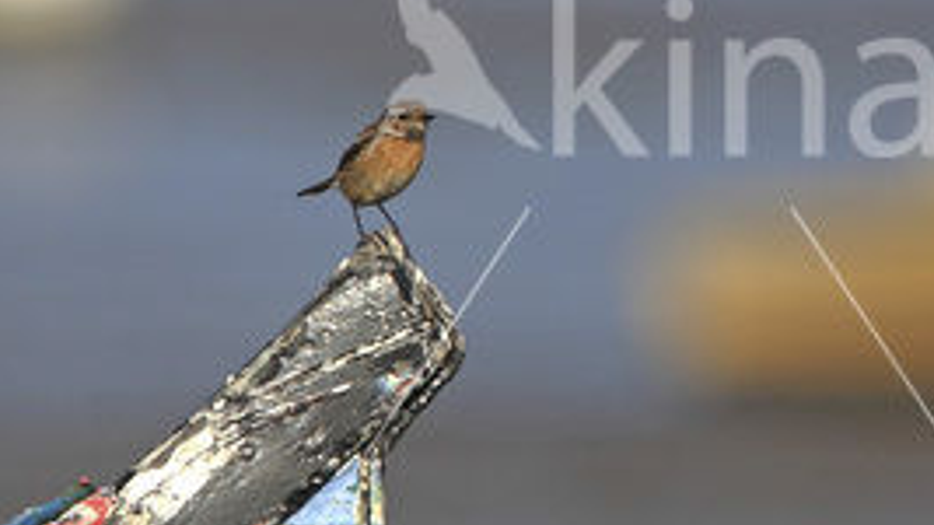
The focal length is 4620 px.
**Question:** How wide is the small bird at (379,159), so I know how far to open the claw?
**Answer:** Maybe 0.05m.

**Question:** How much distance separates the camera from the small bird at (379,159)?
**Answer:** Roughly 3.22m from the viewpoint.

